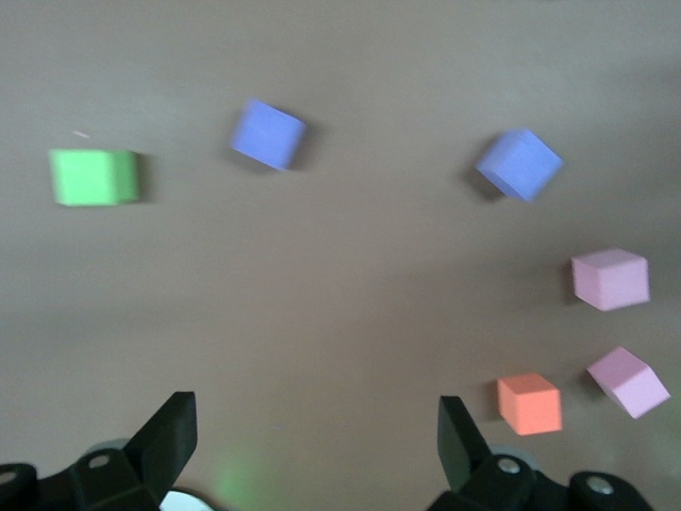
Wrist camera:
[request] which is nearer, pixel (451, 65) or pixel (400, 459)
[reply] pixel (451, 65)
[request] Pixel (256, 440) — depth? Answer in inches.
[reply] 24.5
[request] Along the viewing direction, how far away is pixel (407, 302)? Answer in inches.
[reply] 22.9
[request] Pixel (308, 362) is how far from the camera? Answer in inches.
[reply] 23.5
